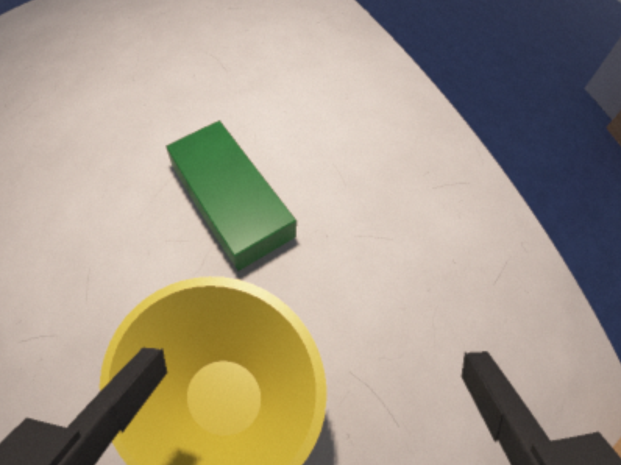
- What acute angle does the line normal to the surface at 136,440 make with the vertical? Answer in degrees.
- 60°
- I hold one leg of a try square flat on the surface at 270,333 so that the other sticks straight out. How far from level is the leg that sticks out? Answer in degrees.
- 30°
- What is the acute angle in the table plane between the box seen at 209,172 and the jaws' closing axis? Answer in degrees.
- 53°
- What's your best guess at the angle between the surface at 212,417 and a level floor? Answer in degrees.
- 0°
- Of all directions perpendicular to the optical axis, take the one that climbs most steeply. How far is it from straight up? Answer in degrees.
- 61°
